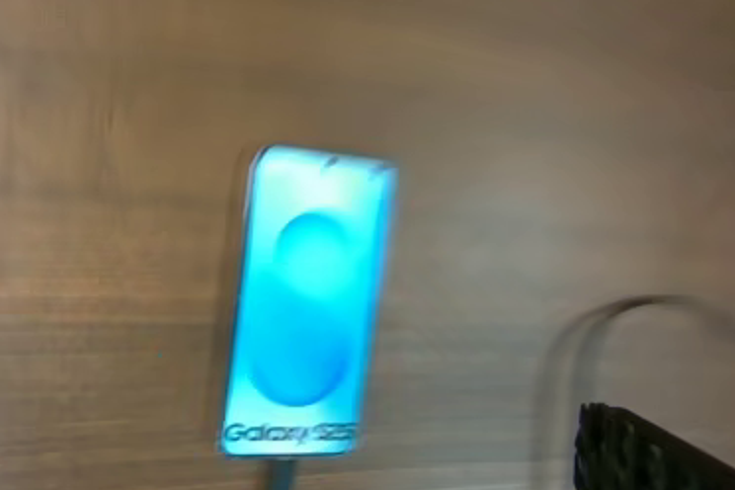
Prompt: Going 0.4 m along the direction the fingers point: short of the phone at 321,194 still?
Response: no

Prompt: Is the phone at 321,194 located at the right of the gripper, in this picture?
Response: yes

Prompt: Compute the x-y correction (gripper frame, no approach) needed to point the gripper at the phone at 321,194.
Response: right 0.015 m / down 0.054 m

